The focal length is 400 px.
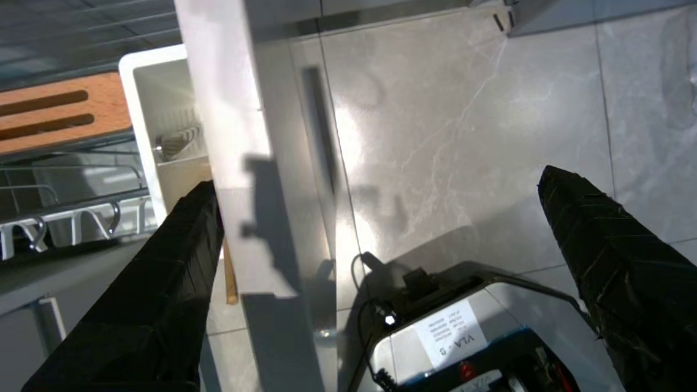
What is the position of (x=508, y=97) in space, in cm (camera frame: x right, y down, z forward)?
(32.1, -20.0, 81.5)

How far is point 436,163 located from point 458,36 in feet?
0.831

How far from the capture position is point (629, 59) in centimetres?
81.7

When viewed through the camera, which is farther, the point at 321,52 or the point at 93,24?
the point at 321,52

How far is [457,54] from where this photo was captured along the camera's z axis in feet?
2.621

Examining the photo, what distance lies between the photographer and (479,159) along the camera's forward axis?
826mm

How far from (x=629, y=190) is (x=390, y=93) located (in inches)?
22.23

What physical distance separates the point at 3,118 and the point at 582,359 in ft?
2.697

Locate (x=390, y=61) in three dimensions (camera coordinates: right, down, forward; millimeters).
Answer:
(80, -263, 791)

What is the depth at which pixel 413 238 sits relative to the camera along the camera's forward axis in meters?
0.838

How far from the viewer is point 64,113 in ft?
1.036

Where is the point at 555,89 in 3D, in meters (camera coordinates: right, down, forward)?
(0.419, -0.217, 0.819)

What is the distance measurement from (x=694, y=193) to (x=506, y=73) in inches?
20.03

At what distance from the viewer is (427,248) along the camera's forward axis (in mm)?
842

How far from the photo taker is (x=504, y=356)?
0.661 metres

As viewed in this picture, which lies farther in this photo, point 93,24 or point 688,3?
point 688,3

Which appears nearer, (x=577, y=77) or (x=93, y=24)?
(x=93, y=24)

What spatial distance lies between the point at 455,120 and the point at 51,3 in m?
0.655

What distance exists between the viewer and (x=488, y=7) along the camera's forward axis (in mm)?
787

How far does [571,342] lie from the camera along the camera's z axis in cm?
66.0

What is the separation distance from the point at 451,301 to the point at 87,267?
0.542m
